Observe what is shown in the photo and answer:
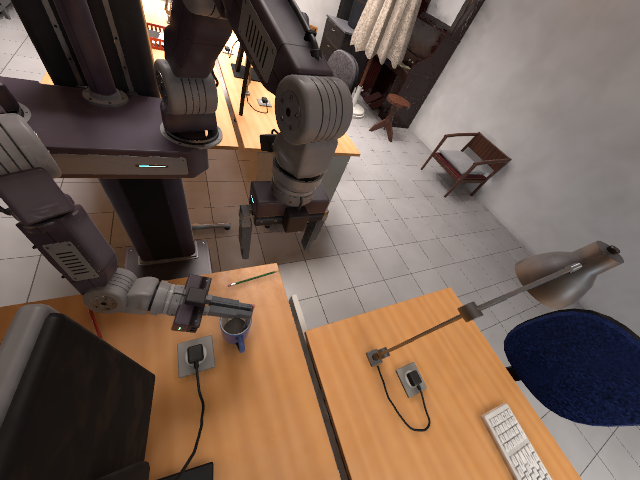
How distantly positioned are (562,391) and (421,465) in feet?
2.38

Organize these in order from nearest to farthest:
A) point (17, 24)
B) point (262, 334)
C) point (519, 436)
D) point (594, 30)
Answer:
point (262, 334) < point (519, 436) < point (594, 30) < point (17, 24)

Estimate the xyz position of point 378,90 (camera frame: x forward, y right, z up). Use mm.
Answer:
(4129, 1022, 2611)

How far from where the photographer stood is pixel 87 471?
0.26 metres

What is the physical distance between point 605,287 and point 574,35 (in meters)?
2.46

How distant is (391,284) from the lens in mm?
1922

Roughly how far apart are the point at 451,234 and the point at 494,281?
23.69 inches

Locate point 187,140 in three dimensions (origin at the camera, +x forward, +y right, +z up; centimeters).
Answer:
(58.1, -32.6, 24.5)

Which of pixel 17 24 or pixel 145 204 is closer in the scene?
pixel 145 204

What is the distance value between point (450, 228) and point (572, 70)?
1.87 m

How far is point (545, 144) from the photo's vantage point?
2568 mm

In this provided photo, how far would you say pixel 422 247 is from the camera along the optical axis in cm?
230.8

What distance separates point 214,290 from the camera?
2.426 ft

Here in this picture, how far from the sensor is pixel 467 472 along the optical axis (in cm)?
68.5

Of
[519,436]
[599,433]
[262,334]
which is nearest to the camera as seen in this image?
[262,334]

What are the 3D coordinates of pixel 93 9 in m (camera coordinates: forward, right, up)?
(0.511, -0.489, 0.498)

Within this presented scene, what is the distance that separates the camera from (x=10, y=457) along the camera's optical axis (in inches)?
6.77

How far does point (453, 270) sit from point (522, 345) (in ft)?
4.19

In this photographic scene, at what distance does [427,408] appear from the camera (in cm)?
75.7

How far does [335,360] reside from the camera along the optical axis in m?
0.76

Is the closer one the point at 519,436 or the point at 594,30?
the point at 519,436

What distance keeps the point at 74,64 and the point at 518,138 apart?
12.232ft

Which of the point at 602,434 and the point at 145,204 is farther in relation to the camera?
the point at 602,434
